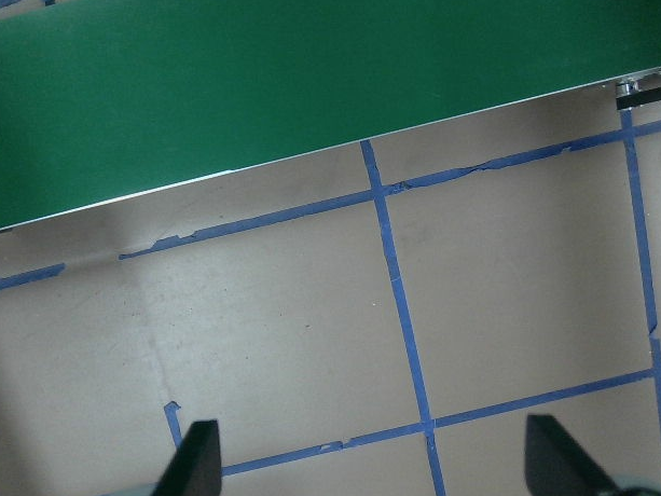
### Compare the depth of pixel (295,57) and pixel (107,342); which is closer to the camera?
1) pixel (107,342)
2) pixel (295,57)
2

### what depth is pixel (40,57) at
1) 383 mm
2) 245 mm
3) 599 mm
1

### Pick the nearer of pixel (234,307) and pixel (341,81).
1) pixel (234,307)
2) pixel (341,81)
2

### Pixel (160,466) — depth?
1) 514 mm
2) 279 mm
1

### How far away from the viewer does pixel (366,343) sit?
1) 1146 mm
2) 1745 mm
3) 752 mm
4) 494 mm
4

